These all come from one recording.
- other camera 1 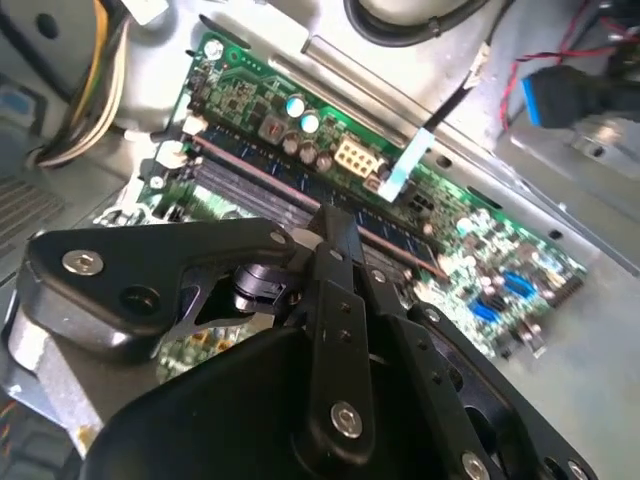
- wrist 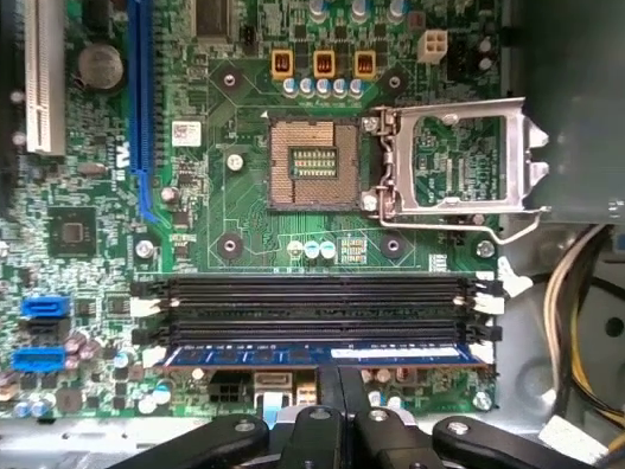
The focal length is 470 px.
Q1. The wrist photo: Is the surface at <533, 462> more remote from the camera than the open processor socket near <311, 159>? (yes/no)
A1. No.

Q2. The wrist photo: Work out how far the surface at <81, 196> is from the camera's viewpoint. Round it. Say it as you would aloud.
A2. Twenty-one centimetres.

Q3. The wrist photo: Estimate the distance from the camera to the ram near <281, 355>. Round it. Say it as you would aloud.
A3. Twenty centimetres.

